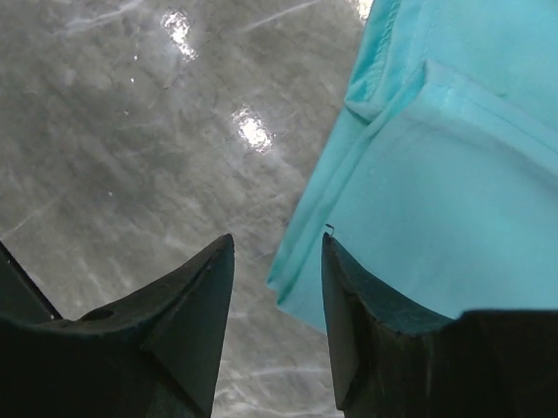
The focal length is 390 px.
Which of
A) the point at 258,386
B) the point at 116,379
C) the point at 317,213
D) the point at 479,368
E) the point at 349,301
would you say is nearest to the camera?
the point at 479,368

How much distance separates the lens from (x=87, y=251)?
0.22 metres

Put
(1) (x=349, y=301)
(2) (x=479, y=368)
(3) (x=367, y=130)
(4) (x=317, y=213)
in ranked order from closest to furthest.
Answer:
(2) (x=479, y=368) < (1) (x=349, y=301) < (3) (x=367, y=130) < (4) (x=317, y=213)

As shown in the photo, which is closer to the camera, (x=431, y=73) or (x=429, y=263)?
(x=431, y=73)

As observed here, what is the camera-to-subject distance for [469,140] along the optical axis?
14.1 cm

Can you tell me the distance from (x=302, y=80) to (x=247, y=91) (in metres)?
0.03

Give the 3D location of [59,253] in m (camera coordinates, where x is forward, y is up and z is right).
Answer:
(0.224, -0.026, -0.125)

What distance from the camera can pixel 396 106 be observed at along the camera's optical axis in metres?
0.14

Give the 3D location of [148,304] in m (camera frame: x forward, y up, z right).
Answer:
(0.085, -0.021, -0.028)

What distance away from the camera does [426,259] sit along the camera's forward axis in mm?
171

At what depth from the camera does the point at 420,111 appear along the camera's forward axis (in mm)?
132

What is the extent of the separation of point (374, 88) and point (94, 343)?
0.443 ft

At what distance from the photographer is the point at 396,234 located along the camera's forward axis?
0.560ft

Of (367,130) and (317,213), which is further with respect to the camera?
(317,213)

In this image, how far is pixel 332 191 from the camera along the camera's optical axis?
174mm

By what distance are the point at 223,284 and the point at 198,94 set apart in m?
0.10

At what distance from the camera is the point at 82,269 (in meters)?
0.22

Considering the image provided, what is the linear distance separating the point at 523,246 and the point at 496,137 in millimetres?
53

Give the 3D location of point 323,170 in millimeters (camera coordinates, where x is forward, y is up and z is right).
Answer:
(175, 18, 20)

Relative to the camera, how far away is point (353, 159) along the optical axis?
0.548ft

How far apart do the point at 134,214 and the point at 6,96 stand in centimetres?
9.2

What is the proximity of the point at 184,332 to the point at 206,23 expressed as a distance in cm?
14.1

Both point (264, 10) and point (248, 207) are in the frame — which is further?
point (248, 207)
